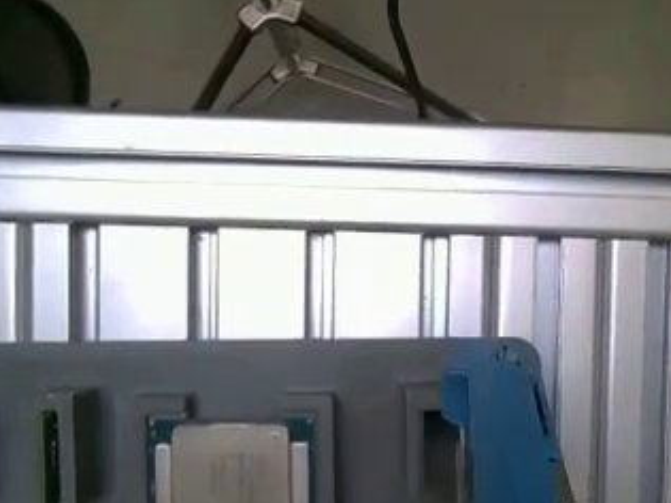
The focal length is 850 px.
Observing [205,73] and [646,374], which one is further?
[205,73]

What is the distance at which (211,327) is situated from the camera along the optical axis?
0.296 meters

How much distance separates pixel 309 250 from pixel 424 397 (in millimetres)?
65

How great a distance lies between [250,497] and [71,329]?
0.275ft

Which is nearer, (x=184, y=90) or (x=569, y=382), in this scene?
(x=569, y=382)

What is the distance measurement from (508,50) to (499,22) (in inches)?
1.45

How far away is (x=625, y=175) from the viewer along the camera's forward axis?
0.295 meters

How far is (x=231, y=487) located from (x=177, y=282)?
0.237ft

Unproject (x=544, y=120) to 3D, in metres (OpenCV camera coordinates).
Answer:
(0.266, -0.166, 1.073)

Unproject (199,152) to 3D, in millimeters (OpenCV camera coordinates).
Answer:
(-45, -33, 302)

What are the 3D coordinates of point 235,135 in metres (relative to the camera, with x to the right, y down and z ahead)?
(-0.033, -0.039, 0.302)

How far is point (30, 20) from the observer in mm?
1099

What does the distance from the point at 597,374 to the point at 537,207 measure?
0.204 feet

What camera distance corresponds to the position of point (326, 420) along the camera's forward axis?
0.278 metres

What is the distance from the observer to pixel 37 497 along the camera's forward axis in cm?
26.4

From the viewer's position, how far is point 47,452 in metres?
0.265

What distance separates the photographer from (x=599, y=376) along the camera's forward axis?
0.937 feet

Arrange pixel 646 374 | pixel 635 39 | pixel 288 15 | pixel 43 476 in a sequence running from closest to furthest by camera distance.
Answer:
pixel 43 476 → pixel 646 374 → pixel 288 15 → pixel 635 39

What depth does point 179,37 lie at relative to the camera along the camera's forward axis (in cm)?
111.6

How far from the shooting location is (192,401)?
283 mm

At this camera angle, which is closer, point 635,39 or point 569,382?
point 569,382

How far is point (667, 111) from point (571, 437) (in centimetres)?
88.6

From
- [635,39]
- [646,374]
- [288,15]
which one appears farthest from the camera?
[635,39]
